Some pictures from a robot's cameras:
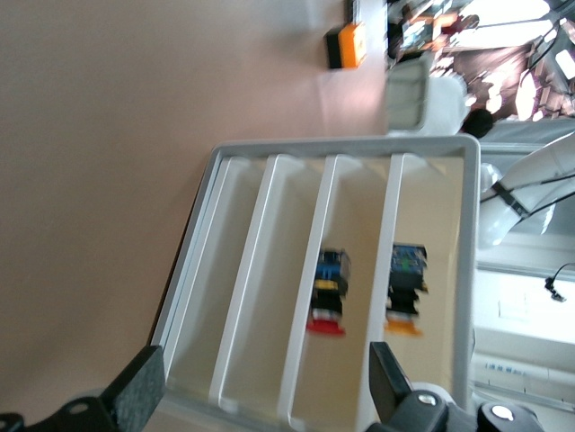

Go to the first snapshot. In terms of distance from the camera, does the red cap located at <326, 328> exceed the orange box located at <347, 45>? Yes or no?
No
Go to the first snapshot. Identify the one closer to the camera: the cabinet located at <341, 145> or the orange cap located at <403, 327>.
The orange cap
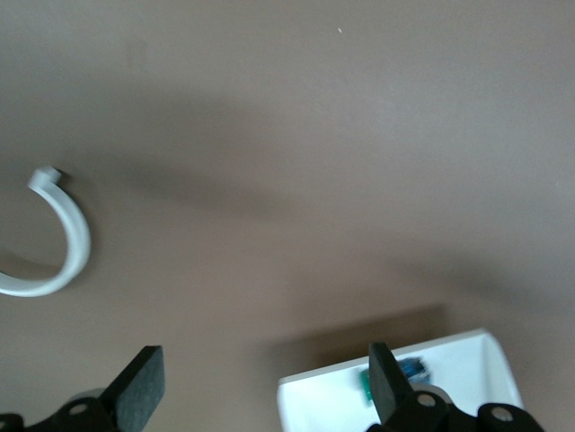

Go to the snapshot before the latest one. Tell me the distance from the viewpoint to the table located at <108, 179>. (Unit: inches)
11.7 in
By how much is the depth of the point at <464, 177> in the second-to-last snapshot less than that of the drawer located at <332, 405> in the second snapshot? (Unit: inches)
6.6 in
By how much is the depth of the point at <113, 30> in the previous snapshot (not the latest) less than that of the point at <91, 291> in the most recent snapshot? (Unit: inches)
6.8 in
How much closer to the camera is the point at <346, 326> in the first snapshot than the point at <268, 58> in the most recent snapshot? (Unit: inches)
2.1 in
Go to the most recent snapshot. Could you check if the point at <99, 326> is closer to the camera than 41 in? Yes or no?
Yes
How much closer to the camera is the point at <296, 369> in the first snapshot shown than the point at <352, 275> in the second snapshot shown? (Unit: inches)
6.6 in
